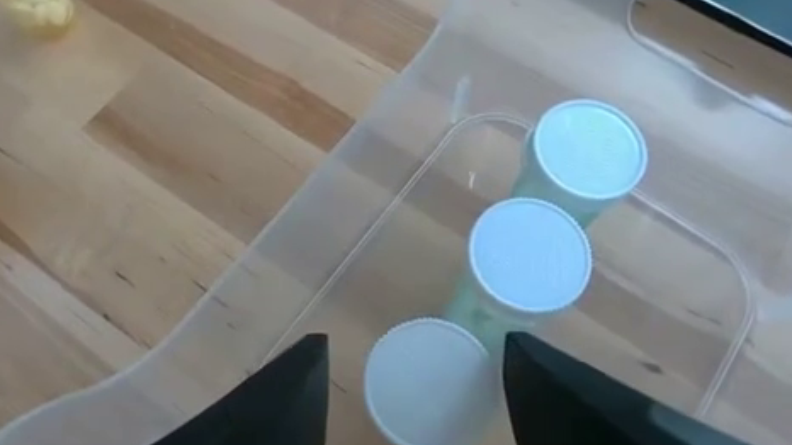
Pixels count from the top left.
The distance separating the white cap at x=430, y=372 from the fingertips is 1.3 cm.
